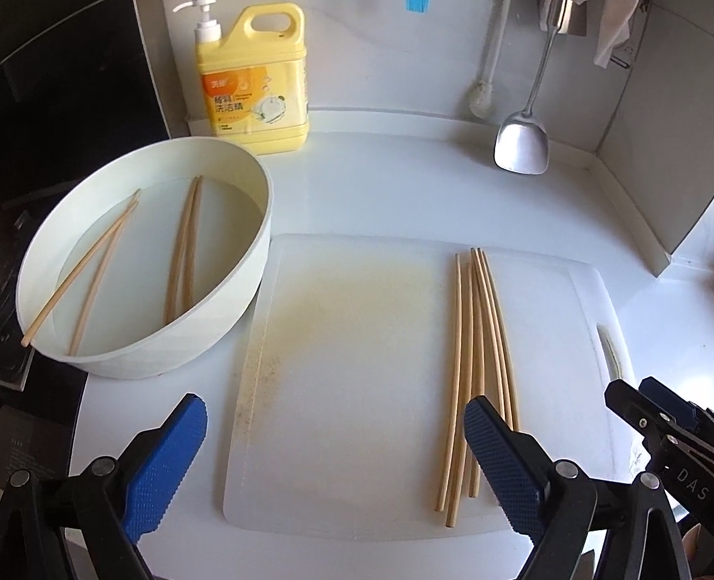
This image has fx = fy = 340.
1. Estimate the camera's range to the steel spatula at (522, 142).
41.8 centimetres
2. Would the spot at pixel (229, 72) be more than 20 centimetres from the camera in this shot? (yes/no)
Yes
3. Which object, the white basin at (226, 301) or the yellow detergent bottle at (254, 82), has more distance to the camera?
The yellow detergent bottle
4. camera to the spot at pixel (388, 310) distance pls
29.0 centimetres
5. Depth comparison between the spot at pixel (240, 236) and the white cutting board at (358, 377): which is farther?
The spot at pixel (240, 236)
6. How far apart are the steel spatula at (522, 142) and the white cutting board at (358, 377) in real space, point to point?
41.0 centimetres
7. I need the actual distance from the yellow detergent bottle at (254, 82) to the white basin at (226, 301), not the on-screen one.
28.8 centimetres
